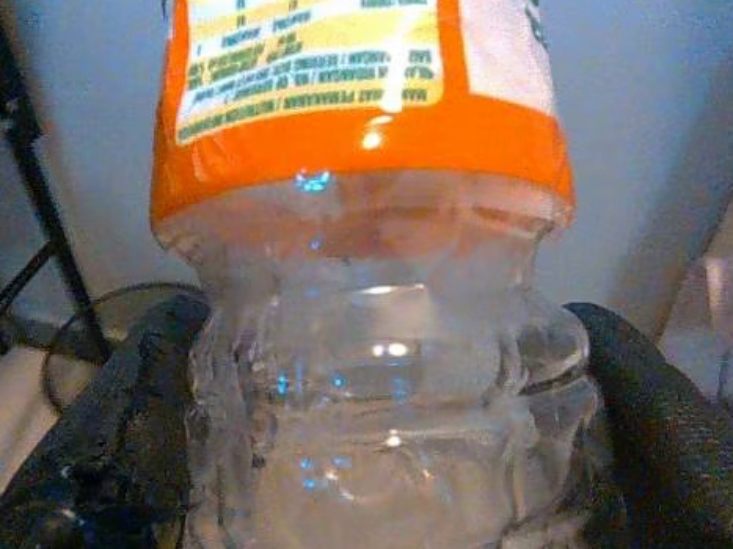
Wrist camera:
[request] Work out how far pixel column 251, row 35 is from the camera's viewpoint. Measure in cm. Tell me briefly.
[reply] It's roughly 6.5 cm from the lens.
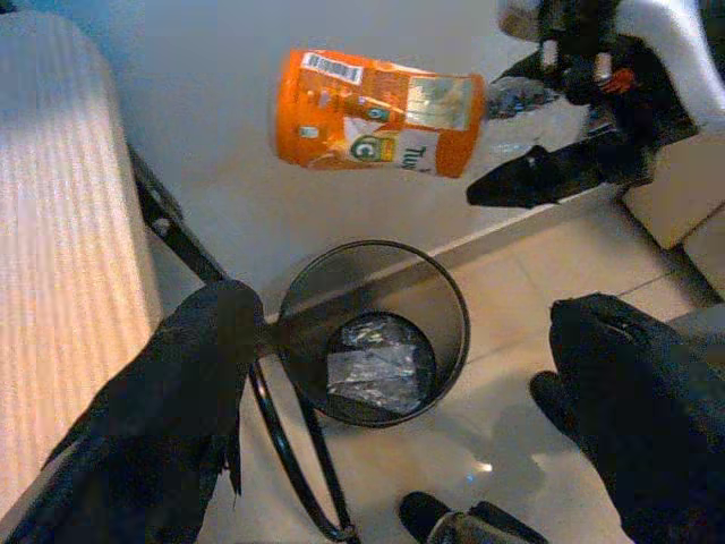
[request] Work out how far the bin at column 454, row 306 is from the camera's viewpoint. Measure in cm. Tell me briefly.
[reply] It's roughly 69.6 cm from the lens.
